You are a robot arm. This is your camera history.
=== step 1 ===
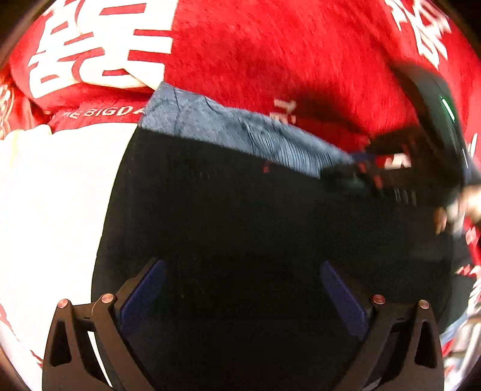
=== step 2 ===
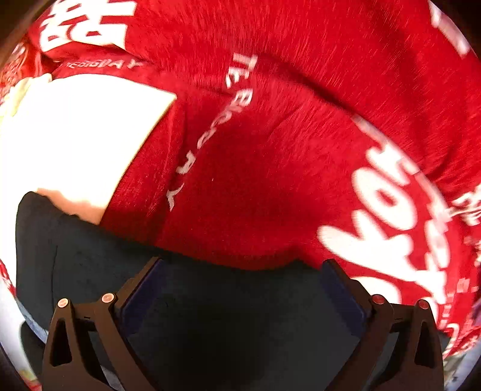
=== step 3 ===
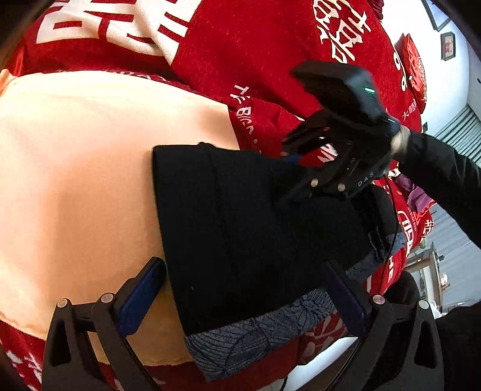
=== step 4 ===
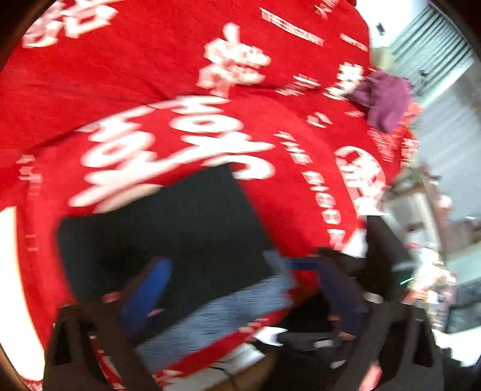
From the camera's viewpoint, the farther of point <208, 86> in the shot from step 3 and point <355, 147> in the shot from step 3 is point <208, 86> in the shot from step 3.
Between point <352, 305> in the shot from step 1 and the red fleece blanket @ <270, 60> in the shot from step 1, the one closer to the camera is point <352, 305> in the shot from step 1.
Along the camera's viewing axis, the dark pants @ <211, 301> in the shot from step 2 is 119 mm out.
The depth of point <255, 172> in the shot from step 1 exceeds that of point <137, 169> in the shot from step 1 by 36 mm.
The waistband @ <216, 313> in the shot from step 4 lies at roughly 175 mm from the camera.
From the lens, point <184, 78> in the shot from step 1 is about 198 mm away.
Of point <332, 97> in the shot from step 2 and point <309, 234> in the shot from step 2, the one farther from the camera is point <332, 97> in the shot from step 2.
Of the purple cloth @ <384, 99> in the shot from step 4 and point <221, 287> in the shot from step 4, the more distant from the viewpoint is the purple cloth @ <384, 99> in the shot from step 4.
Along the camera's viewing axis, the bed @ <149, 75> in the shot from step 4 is 276 mm out.
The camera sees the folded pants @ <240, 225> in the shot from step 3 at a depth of 142 mm.
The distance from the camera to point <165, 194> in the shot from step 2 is 174 mm.
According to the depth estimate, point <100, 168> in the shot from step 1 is 170 mm from the camera.
